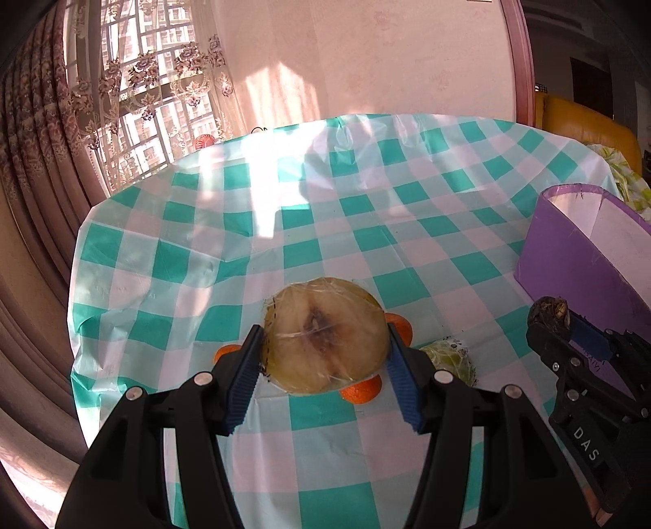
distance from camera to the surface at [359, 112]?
~900 millimeters.
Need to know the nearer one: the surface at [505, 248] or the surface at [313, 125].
The surface at [505, 248].
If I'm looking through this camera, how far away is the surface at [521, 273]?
~245 millimeters.
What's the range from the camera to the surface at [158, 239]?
~309 millimeters.
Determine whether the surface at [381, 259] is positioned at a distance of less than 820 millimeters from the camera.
Yes.
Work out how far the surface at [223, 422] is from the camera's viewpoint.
~59 millimeters.
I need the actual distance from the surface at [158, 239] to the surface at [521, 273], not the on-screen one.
~497 millimeters.
